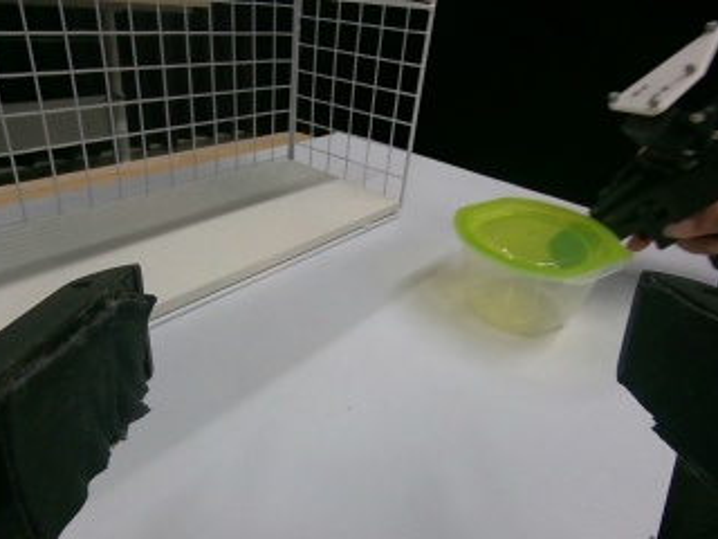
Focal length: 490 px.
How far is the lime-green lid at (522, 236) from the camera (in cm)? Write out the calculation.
Actual span ≈ 11.0 cm
Endpoints: (457, 229), (624, 247)
Span in pixels = √((624 − 457)² + (247 − 229)²) = 168 px
Depth = focal length × actual span ÷ span in pixels = 490 × 11.0 ÷ 168 = 32.1 cm
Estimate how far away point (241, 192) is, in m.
0.461
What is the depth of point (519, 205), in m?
0.368
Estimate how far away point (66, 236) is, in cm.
35.3
